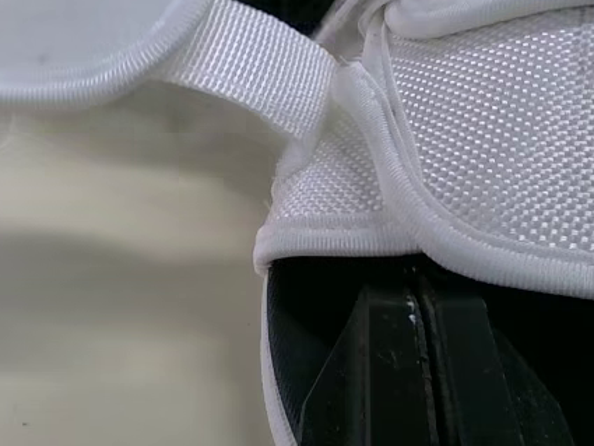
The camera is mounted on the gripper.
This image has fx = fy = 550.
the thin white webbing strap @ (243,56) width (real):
2.5 cm.
